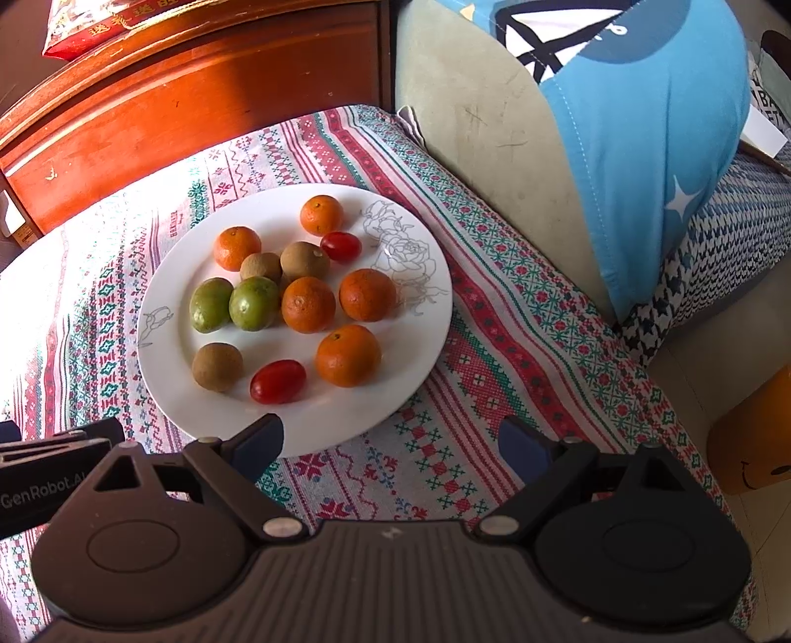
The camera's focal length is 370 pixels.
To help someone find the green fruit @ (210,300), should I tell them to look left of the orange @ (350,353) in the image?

Yes

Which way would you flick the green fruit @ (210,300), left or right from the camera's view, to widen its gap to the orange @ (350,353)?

Left

